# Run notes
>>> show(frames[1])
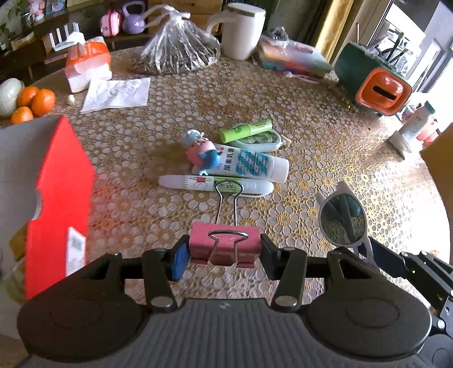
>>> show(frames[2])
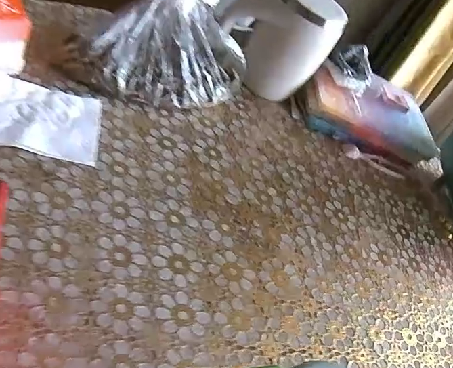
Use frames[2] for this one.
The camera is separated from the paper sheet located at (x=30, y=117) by 431 mm.
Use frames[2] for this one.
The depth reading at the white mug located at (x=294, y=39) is 557 mm.
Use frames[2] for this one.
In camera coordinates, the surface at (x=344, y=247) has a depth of 510 mm.
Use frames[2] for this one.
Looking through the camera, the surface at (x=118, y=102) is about 497 mm away.
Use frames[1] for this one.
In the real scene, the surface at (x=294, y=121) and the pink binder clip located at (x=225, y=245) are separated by 312 mm, point to point.
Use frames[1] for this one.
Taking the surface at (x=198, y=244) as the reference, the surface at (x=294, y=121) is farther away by 239 mm.
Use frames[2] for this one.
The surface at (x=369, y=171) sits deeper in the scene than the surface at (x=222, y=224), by 175 mm.
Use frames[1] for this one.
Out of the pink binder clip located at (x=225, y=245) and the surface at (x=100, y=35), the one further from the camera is the surface at (x=100, y=35).
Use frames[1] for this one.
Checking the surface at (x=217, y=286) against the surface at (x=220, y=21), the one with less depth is the surface at (x=217, y=286).
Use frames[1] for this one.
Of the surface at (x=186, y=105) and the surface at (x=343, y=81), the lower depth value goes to the surface at (x=186, y=105).
